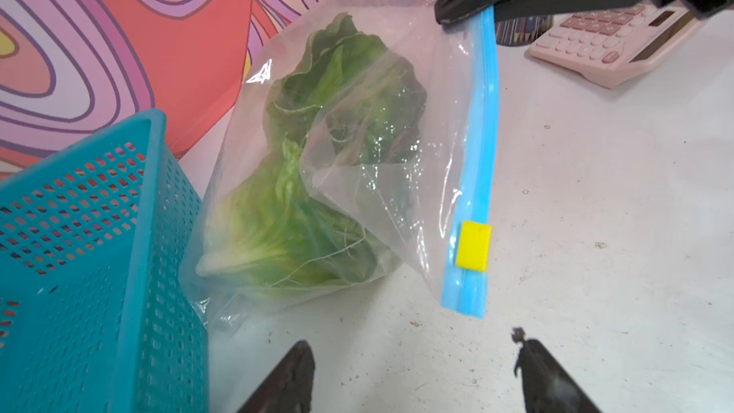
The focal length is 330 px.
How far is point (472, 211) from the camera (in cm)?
10.7
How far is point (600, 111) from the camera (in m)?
0.331
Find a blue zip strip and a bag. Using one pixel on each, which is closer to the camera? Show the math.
Blue zip strip: at (464, 284), depth ≈ 10.2 cm
Bag: at (286, 243), depth ≈ 20.9 cm
Depths: 10.2 < 20.9
Answer: blue zip strip
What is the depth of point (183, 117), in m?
0.492
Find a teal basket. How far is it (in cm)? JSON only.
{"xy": [75, 373], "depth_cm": 29.9}
